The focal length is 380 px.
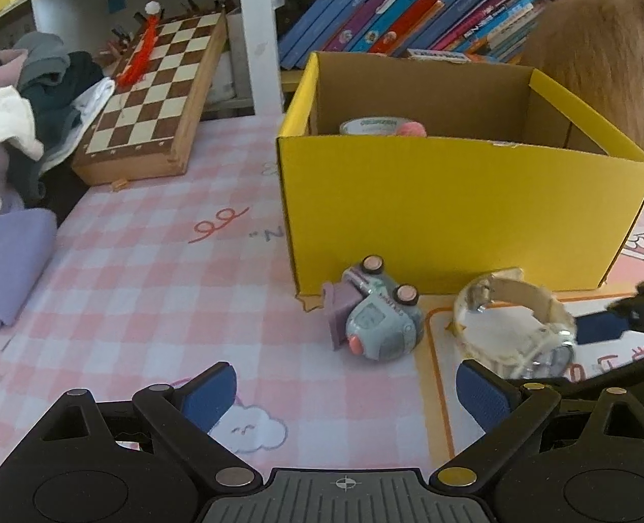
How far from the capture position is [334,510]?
0.051 meters

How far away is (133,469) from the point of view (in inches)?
2.25

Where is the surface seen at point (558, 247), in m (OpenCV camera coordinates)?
(0.157, -0.011, 0.217)

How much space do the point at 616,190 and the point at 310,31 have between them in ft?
1.611

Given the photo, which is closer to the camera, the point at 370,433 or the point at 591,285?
the point at 370,433

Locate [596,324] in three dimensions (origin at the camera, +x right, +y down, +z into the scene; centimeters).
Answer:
(15.6, 3.5, 17.3)

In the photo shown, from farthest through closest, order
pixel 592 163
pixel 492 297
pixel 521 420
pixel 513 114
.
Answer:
pixel 513 114 → pixel 492 297 → pixel 592 163 → pixel 521 420

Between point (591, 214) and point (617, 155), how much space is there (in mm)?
64

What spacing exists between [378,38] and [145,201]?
1.352 ft

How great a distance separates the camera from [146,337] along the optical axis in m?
0.243

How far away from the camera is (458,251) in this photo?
22.5 cm

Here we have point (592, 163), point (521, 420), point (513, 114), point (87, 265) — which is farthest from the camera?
point (513, 114)

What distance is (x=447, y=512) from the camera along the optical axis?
0.048 meters

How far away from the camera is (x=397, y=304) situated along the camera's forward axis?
201 millimetres

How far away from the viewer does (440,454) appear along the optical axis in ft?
0.575

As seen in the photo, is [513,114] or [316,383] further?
[513,114]

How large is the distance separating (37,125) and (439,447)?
20.15 inches

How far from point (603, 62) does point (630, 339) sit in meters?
0.272

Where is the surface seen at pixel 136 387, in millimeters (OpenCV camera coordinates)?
(-121, 80, 215)

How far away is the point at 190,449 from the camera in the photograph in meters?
0.067

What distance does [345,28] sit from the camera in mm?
499

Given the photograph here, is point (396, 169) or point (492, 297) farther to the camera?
point (492, 297)

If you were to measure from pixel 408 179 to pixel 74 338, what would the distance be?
0.263 metres
